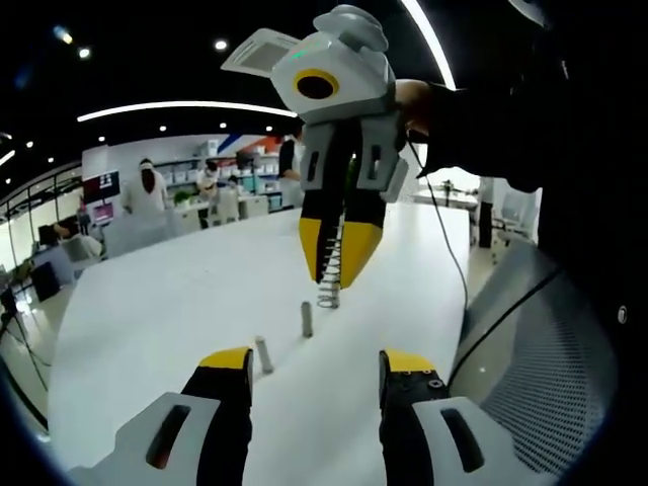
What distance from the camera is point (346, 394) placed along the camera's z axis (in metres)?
0.20

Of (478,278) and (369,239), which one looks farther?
(478,278)

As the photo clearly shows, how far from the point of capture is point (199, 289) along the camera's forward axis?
0.45 m

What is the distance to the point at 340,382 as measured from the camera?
0.725 ft

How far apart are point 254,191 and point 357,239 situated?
180.91 inches

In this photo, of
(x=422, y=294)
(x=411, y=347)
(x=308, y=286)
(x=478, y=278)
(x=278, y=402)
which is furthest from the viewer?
(x=478, y=278)

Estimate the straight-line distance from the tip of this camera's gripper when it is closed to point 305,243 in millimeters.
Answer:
79

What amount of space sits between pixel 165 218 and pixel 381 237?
1244 millimetres

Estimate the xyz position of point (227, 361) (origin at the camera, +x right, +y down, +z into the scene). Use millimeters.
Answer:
(-45, 53, 85)

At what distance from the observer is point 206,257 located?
0.66m

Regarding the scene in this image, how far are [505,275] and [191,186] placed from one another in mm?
5877

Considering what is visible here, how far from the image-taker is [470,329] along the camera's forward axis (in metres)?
0.28

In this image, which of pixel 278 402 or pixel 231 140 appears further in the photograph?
pixel 231 140

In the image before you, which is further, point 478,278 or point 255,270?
point 478,278

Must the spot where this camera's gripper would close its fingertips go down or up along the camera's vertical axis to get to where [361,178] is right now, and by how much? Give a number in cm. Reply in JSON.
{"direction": "up", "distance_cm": 10.7}

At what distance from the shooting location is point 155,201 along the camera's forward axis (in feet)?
5.92

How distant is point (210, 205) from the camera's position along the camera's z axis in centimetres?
272.4

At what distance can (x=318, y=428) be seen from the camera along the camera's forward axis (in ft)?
0.53

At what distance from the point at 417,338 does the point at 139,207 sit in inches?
103.43

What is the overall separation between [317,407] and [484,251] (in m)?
4.05

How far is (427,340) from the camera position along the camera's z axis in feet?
0.89

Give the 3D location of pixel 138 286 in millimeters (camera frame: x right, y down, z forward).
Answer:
(-528, 102, 444)

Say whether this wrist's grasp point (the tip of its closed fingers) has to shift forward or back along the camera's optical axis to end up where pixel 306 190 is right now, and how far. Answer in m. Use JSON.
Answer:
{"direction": "forward", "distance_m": 0.048}

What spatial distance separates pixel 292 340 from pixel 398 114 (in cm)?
30.4

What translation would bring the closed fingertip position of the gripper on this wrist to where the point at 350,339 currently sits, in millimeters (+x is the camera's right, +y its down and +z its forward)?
(39, 72, 179)

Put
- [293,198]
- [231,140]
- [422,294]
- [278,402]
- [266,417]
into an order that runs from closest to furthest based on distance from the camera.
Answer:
1. [266,417]
2. [278,402]
3. [422,294]
4. [293,198]
5. [231,140]

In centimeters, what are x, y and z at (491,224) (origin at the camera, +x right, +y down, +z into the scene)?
(314.8, -48.9, 303.9)
